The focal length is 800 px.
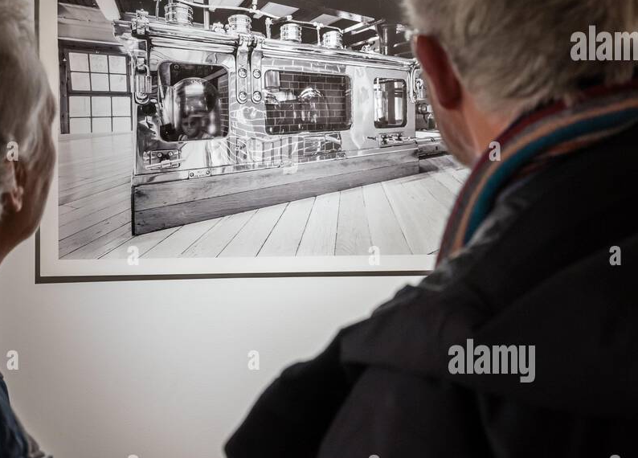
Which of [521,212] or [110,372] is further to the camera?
[110,372]

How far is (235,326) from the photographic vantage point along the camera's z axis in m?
2.36

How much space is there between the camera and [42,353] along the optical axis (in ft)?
7.45

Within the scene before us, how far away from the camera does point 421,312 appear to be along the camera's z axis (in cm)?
61

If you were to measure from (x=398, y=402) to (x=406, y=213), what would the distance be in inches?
74.1

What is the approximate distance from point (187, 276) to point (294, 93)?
0.65 meters

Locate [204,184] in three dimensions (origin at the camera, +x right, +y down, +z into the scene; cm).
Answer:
(-34, -13, 236)

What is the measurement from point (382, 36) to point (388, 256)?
2.21 feet

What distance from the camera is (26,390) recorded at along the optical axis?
2.28 m

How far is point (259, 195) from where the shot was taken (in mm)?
2411

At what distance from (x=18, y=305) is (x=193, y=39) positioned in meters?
0.93

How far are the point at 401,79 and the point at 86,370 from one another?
130 cm

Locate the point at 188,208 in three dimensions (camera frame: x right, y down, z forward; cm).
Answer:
(-39, -6, 234)

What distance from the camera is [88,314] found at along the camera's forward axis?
2287 millimetres

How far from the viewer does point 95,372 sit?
2304 millimetres

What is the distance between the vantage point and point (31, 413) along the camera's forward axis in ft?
7.48

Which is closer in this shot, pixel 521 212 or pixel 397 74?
pixel 521 212

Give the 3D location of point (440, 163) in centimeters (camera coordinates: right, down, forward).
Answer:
(37, -20, 249)

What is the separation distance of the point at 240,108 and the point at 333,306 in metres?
0.66

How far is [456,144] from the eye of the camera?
2.70ft

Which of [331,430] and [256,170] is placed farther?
[256,170]
